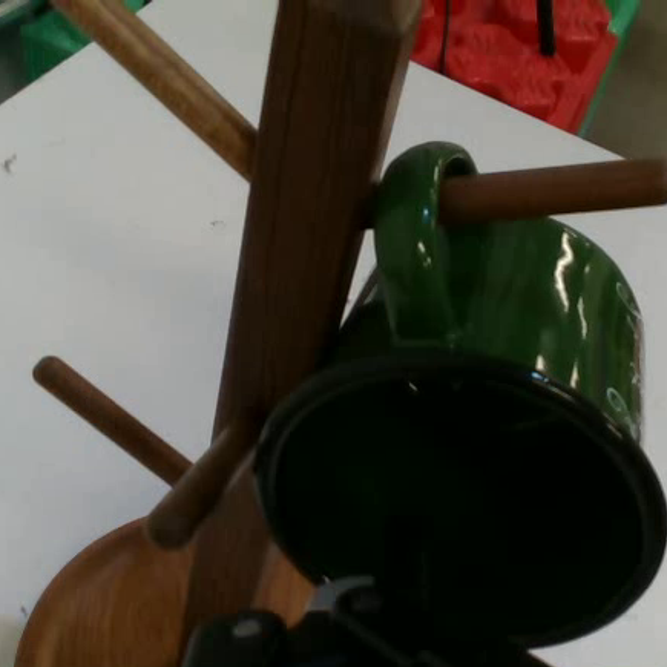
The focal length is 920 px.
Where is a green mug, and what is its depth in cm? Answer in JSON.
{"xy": [460, 463], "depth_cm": 23.3}
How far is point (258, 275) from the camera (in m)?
0.204
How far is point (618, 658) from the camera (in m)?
0.457
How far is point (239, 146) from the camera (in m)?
0.194
